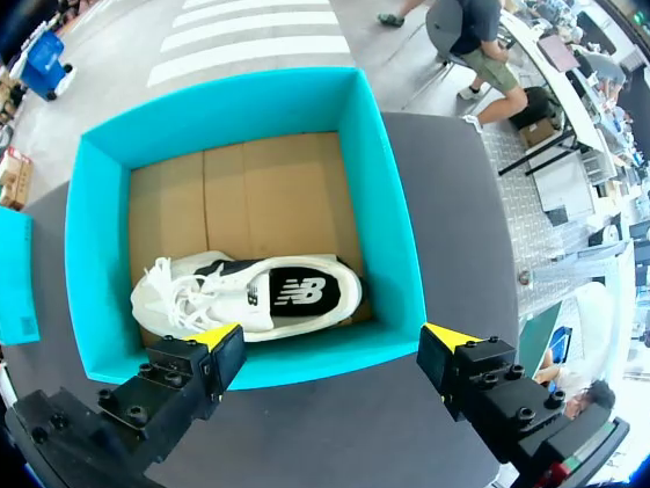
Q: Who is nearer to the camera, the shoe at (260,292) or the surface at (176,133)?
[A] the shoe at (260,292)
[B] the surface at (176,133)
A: A
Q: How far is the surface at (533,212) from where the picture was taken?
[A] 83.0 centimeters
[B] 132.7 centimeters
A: B
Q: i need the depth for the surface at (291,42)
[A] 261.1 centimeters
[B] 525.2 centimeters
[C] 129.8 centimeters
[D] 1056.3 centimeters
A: C
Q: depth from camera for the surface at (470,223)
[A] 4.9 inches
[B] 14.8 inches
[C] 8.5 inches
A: B
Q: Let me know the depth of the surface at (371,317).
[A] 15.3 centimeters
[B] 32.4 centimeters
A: B
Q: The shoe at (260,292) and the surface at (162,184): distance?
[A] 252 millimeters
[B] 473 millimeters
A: A
